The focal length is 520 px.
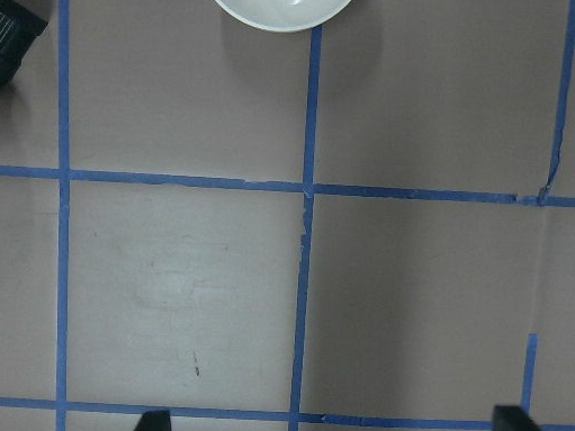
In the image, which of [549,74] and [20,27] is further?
[549,74]

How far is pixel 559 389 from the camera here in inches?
21.07

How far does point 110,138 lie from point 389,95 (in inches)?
10.82

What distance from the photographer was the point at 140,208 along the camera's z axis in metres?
0.517

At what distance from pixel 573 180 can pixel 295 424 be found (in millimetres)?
373

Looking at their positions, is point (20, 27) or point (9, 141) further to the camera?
point (9, 141)

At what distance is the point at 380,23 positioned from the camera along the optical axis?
0.505 meters

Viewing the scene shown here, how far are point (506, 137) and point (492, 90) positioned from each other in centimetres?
4.8

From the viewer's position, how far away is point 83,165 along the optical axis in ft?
1.685

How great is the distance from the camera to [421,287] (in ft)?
1.724

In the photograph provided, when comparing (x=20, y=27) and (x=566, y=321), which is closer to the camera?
(x=20, y=27)

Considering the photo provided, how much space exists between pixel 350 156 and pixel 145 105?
20.5cm

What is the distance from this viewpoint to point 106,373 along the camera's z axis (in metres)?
0.531

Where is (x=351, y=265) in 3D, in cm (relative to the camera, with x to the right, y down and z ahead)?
(6.5, 5.0, 52.4)

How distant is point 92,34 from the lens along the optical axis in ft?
1.651

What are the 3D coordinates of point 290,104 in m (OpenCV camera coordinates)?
(0.003, -0.108, 0.511)

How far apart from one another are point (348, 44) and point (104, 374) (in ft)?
1.346

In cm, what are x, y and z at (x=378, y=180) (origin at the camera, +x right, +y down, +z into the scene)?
(9.0, -3.4, 51.7)

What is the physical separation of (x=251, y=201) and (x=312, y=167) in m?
0.069

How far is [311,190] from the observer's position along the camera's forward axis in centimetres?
51.8

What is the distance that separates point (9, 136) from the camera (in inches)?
20.09
